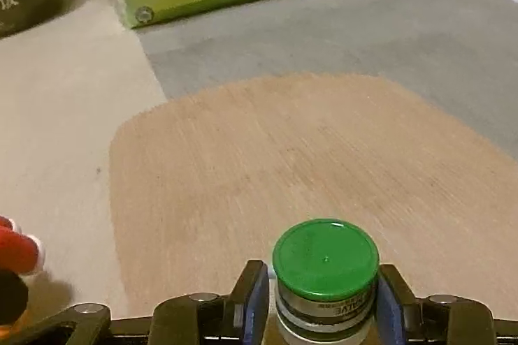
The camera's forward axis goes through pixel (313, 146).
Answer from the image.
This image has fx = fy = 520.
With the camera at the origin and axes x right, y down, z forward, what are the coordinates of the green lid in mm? (1, 32, 122)
